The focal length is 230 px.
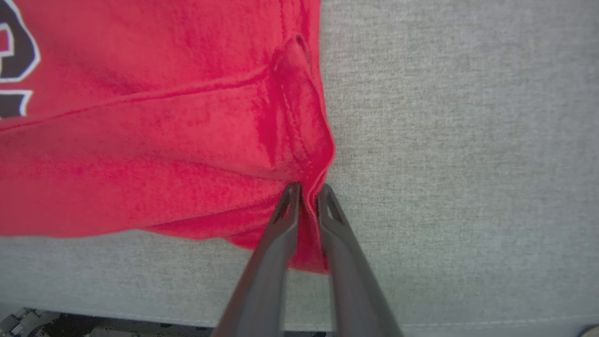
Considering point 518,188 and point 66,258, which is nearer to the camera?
point 518,188

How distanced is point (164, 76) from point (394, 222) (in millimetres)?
123

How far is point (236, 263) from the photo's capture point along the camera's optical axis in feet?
0.375

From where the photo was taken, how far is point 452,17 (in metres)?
0.096

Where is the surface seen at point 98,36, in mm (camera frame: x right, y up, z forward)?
(-92, 61, 100)

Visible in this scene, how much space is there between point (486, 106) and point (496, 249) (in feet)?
0.212

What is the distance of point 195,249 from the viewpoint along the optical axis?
0.379 ft

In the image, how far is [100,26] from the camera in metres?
0.101

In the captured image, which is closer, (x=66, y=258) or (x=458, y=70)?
(x=458, y=70)

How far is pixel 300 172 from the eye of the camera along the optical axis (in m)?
0.101

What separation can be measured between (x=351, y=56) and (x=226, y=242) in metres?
0.105

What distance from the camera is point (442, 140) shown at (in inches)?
3.85

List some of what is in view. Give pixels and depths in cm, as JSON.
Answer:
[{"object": "garment", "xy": [187, 140], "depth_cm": 10.1}]

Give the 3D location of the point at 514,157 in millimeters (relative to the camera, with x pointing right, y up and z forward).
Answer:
(93, 5, 96)

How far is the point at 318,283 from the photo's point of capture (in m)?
0.115

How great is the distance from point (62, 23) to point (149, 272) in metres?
0.128

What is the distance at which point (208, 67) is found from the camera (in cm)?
10.1

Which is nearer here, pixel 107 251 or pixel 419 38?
pixel 419 38
